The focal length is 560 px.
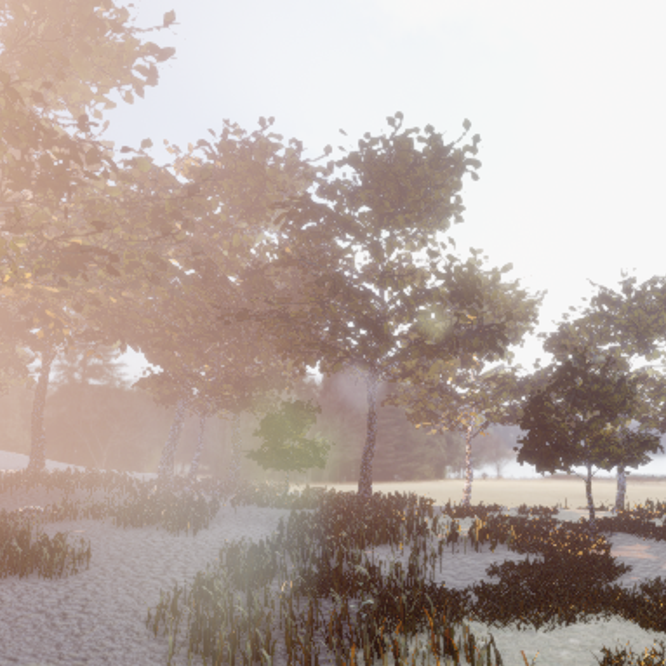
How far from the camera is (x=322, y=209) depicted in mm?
39164

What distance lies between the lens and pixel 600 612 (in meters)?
14.9

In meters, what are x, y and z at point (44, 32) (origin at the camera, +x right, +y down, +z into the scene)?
(-17.11, -18.19, 36.92)

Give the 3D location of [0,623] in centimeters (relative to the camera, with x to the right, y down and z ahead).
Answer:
(-904, 810, 1652)

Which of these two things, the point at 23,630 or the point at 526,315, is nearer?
the point at 23,630

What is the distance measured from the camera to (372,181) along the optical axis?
38.2 metres

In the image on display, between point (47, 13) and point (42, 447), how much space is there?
37.7 meters

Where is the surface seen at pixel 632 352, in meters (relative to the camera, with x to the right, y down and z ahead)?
(25.41, 1.63, 44.08)

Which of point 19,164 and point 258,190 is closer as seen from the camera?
point 19,164

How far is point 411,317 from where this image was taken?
34.0 meters

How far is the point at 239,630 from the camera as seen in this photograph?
1551 centimetres

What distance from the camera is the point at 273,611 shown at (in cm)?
1694

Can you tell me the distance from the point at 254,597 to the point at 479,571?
8.75 meters

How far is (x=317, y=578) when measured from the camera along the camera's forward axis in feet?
66.7

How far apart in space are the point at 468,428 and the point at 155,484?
96.3 feet

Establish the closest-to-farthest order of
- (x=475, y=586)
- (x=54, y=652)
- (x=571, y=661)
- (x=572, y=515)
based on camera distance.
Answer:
(x=571, y=661), (x=54, y=652), (x=475, y=586), (x=572, y=515)

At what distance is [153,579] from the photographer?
22.0 metres

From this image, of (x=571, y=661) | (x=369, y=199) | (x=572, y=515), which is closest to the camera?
(x=571, y=661)

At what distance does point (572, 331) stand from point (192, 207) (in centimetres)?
3085

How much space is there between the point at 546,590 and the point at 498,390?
110 feet

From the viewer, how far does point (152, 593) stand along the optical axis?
2031 centimetres

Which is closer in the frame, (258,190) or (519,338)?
(519,338)

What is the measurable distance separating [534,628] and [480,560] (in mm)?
8074
